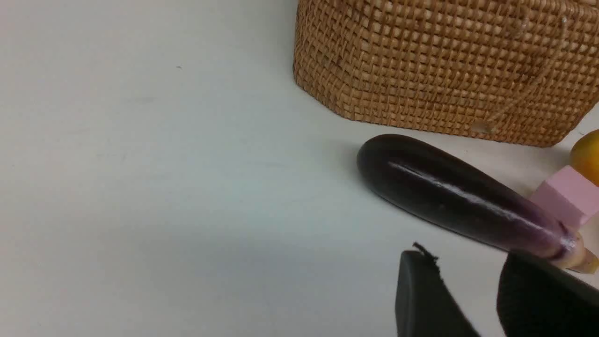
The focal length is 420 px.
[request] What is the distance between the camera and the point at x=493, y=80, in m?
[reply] 0.299 meters from the camera.
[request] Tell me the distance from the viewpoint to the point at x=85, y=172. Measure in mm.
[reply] The point at x=85, y=172 sits about 237 millimeters away.
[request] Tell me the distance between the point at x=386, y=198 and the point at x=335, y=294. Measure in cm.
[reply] Straight line: 7.6 centimeters.
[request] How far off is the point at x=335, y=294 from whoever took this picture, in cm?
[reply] Around 22.0 centimeters.
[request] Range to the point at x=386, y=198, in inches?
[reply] That's 10.6 inches.
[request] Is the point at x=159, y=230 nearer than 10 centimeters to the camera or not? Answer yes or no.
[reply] No.
